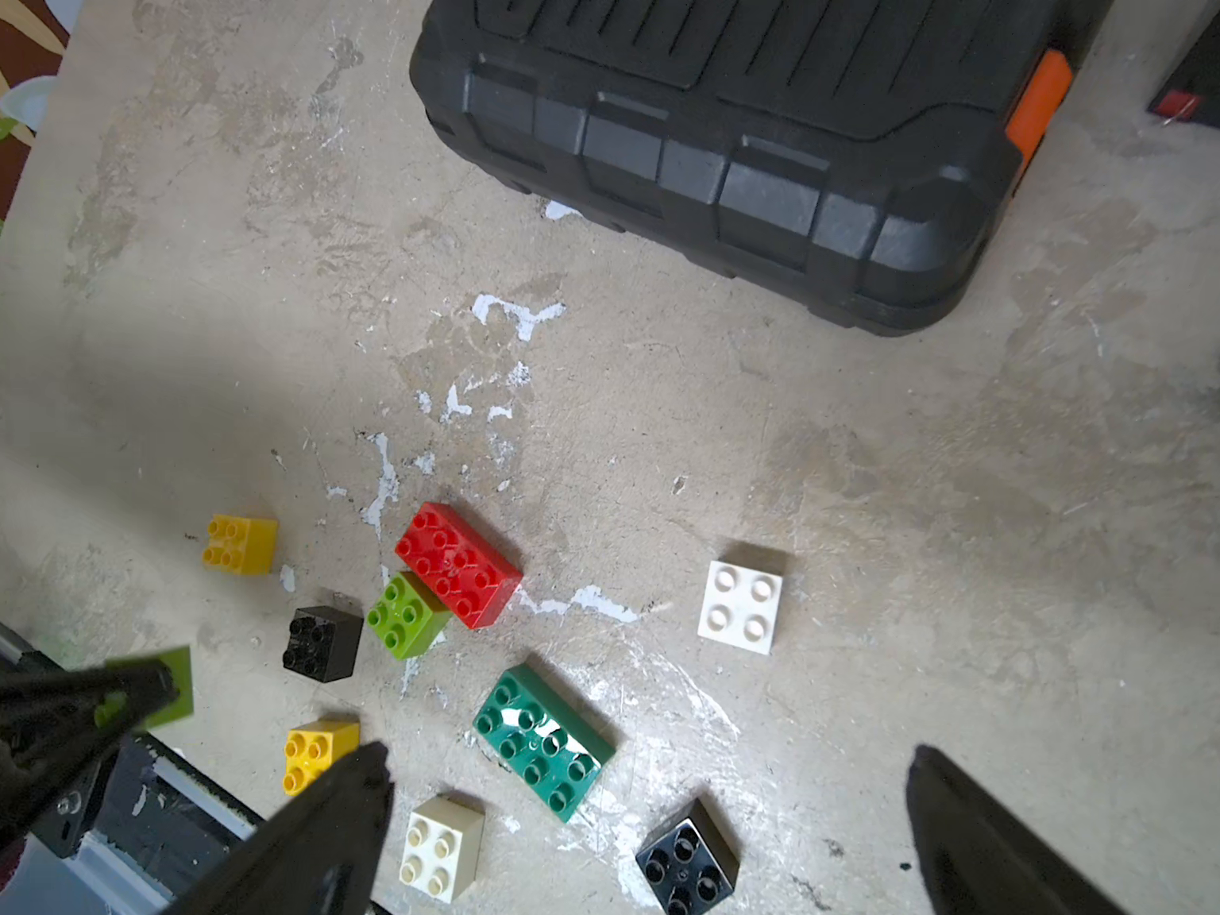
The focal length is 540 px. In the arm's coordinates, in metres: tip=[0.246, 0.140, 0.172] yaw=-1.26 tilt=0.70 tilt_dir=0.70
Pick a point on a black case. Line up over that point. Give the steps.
Black case: at (743, 125)
Where the gripper would land: (745, 655)
Gap right in the image ~ 0.013 m
Gap up in the image ~ 0.187 m
Image right, in the arm's axes = (cos(yaw), sin(yaw)) = (cos(-1.26), sin(-1.26)) = (0.306, -0.952)
Image up, in the arm's axes = (-sin(yaw), cos(yaw)) = (0.952, 0.306)
Move = gap right * image right + gap up * image up = 0.013 * (0.306, -0.952) + 0.187 * (0.952, 0.306) = (0.182, 0.045) m
Target = tip + move = (0.246, 0.140) + (0.182, 0.045) = (0.428, 0.185) m
Distance to move = sqrt(0.182**2 + 0.045**2) = 0.187 m
Lined up before moving (within 0.02 m)? 0.187 >= 0.02, so no
